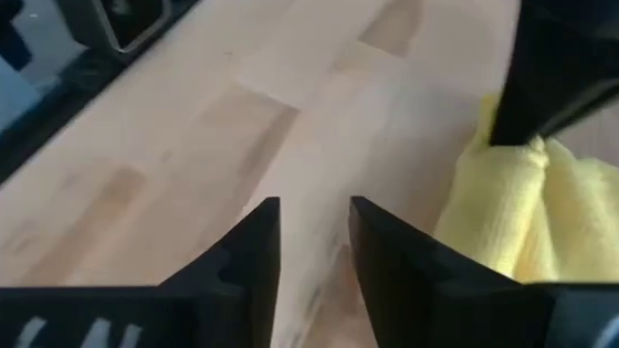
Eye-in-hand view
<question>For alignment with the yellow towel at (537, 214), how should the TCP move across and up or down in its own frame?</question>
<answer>Right 4.2 inches, then down 1.1 inches</answer>
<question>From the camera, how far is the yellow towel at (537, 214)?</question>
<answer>6.4 inches</answer>
